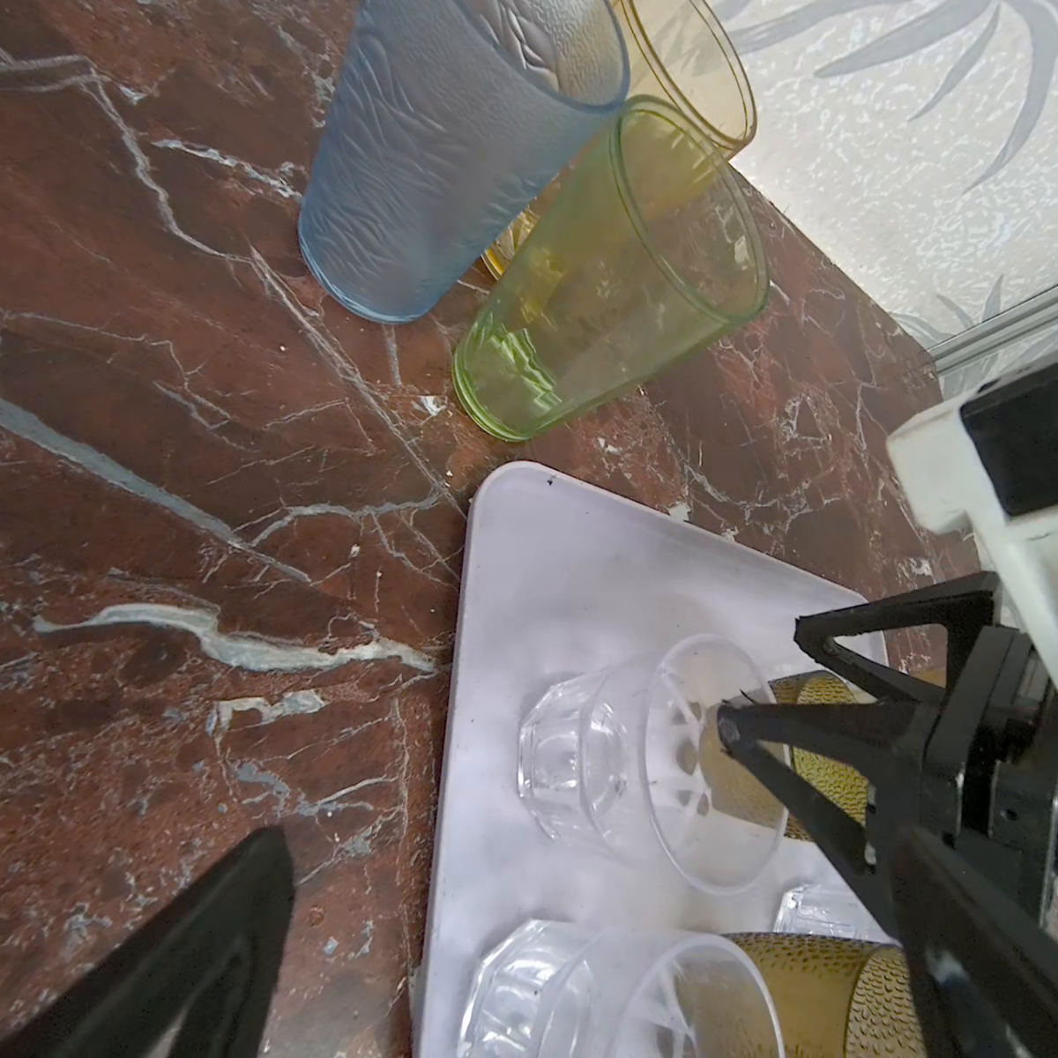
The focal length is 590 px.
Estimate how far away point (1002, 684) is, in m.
0.175
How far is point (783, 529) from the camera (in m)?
0.464
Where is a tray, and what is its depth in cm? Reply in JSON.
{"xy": [596, 578], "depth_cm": 31.9}
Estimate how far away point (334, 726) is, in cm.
22.1
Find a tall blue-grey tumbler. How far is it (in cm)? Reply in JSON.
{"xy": [479, 90], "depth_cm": 17.5}
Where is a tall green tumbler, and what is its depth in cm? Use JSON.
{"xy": [637, 273], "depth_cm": 20.0}
